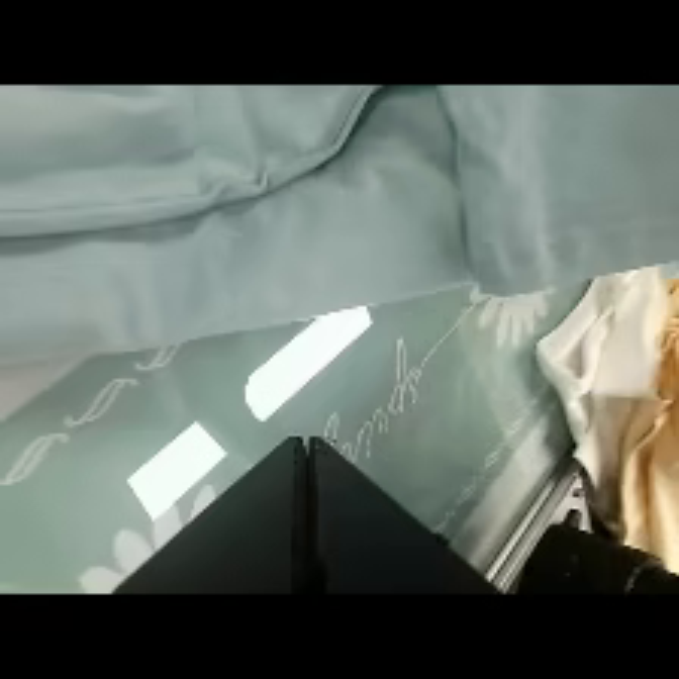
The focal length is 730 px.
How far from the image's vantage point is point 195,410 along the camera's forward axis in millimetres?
323

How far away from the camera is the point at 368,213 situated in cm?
39.1

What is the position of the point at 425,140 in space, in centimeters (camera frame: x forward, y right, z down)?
(41.6, 6.3, -12.0)

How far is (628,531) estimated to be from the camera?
618 millimetres

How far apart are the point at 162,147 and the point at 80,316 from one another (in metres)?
0.08

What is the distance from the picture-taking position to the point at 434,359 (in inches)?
17.76

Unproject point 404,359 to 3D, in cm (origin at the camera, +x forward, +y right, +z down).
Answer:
(42.8, 5.2, 0.5)

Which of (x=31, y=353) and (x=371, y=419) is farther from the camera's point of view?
(x=371, y=419)

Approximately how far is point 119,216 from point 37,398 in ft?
0.25

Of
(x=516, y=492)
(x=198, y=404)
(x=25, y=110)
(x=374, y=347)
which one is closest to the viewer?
(x=25, y=110)

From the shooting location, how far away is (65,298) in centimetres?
27.4

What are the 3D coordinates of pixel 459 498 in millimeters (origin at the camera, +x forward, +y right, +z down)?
(491, 96, 99)

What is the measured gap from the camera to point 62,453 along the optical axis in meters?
0.28

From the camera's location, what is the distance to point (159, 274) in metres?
0.30

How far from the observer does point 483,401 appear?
49.8 cm

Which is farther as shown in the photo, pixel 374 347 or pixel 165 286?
pixel 374 347

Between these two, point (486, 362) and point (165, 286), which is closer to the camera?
point (165, 286)

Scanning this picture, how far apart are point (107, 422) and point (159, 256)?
0.07 meters

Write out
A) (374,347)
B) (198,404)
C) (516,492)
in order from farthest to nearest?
(516,492) > (374,347) > (198,404)

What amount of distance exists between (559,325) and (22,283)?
41.5cm

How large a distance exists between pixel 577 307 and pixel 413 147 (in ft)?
0.76

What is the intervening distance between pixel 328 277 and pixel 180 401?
106 millimetres

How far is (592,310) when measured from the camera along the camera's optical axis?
58.6 centimetres
